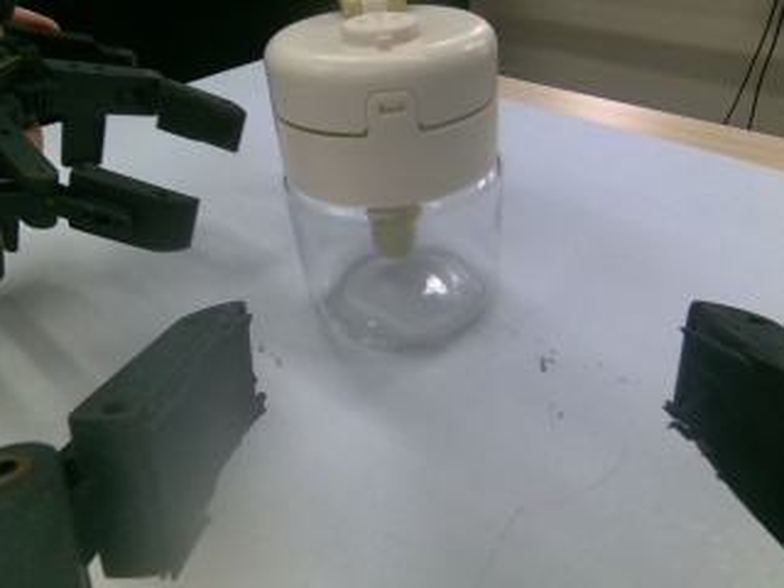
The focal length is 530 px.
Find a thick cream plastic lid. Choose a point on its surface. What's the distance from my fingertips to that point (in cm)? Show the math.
Where the fingertips would meet: pixel (457, 334), depth ≈ 11.2 cm
Thick cream plastic lid: pixel (383, 77), depth ≈ 15.1 cm
Forward = object depth − fingertip depth = 15.1 − 11.2 = 3.9 cm
Right of the fingertips ≈ -1.8 cm
Down from the fingertips ≈ -7.0 cm
Straight-line distance = √(forward² + right² + down²) = √(3.9² + (-1.8)² + (-7.0)²) = 8.2 cm
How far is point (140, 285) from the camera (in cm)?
26.5
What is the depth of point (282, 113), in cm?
16.9
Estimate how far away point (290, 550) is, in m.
0.159
